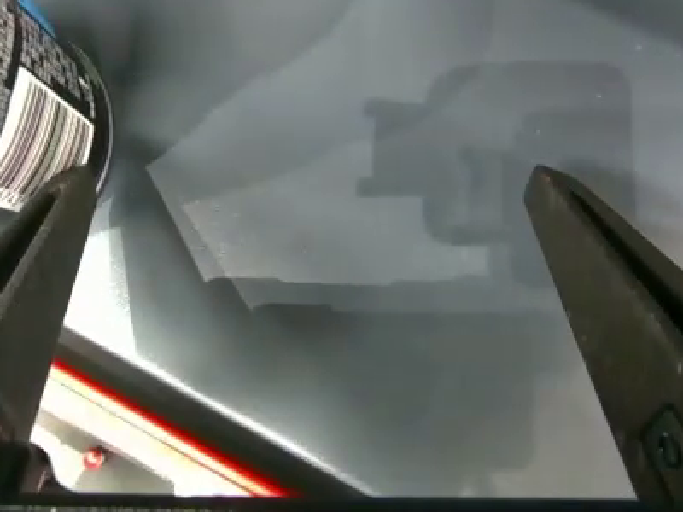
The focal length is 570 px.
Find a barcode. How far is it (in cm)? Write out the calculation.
Pixel: (45, 144)
Edge pixels: (12, 207), (60, 98)
Span in pixels = sqrt((60 - 12)**2 + (207 - 98)**2) = 119 px
Real span ~ 2.6 cm
Depth = focal length * real span / span in pixels = 570 * 2.6 / 119 = 12.5 cm
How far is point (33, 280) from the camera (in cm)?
9.3
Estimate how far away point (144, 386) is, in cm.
14.2
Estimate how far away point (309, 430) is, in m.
0.14
